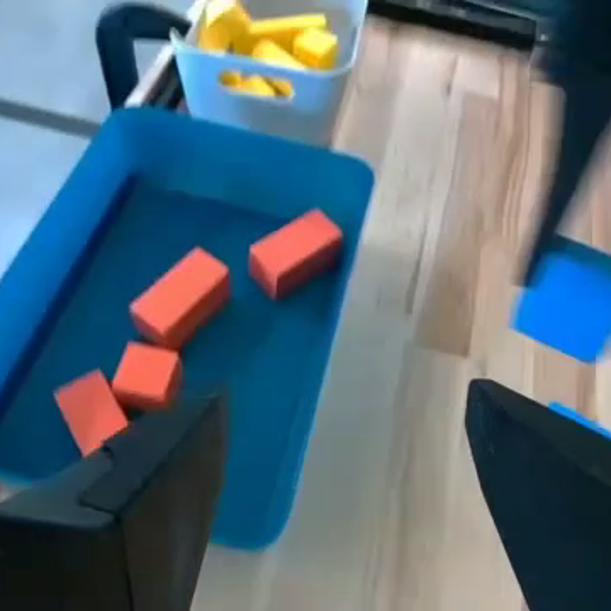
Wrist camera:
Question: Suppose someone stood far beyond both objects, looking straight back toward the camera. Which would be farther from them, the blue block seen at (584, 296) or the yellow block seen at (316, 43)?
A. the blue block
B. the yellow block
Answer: A

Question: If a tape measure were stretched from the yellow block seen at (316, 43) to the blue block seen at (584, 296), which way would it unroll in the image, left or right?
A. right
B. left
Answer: A

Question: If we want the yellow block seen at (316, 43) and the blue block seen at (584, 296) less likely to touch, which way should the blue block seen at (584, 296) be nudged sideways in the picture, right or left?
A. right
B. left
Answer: A

